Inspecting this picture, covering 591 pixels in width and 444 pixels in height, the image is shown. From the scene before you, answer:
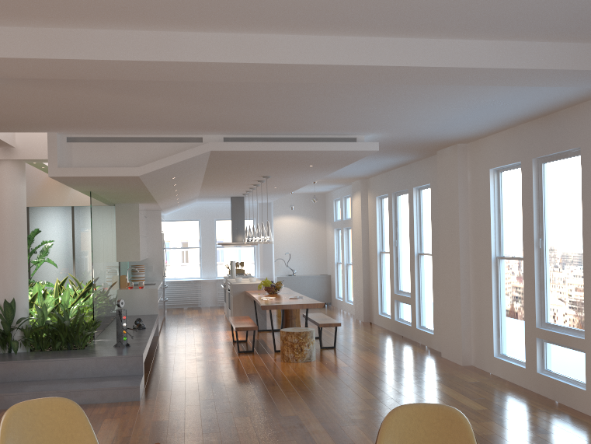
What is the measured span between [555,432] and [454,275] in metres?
3.29

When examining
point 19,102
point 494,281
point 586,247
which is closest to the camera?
point 19,102

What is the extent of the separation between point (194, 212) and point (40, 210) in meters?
5.20

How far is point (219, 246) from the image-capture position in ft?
56.2

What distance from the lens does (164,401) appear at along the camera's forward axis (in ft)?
22.4

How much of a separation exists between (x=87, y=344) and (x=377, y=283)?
5755mm

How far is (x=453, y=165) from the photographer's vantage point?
8.51 meters

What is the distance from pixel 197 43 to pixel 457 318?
5.57 m

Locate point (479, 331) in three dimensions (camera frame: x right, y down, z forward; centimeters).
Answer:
(218, 130, 811)

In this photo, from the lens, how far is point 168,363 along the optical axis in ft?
29.6

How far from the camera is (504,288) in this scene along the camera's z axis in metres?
7.63

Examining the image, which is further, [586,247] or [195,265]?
[195,265]

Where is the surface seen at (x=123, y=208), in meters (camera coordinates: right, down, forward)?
(-2.92, -0.23, 11.73)

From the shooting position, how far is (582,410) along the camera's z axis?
19.6 ft

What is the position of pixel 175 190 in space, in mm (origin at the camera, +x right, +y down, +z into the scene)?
(-1815, -478, 10434)

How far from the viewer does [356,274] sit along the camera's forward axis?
1352cm

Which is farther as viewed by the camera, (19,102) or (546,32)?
(19,102)

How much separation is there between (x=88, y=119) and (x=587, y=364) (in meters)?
4.91

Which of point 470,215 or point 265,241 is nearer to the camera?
point 470,215

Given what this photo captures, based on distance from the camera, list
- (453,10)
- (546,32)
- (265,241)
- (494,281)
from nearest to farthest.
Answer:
(453,10), (546,32), (494,281), (265,241)

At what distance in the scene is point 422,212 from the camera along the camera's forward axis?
10.4 metres

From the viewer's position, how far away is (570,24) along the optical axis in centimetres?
404

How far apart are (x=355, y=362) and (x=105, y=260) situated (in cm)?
402
